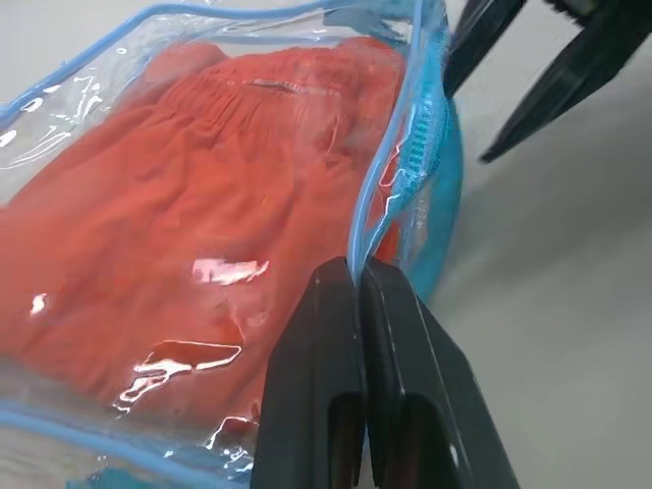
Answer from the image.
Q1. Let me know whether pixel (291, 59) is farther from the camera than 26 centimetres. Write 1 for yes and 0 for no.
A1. 0

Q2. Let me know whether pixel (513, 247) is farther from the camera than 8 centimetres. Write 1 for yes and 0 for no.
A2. 1

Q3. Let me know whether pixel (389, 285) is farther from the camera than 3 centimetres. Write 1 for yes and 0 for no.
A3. 1

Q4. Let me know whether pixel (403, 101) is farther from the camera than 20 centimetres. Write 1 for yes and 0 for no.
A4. 0

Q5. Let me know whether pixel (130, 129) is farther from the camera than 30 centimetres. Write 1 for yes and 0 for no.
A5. 0

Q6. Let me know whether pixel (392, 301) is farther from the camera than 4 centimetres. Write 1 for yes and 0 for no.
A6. 1

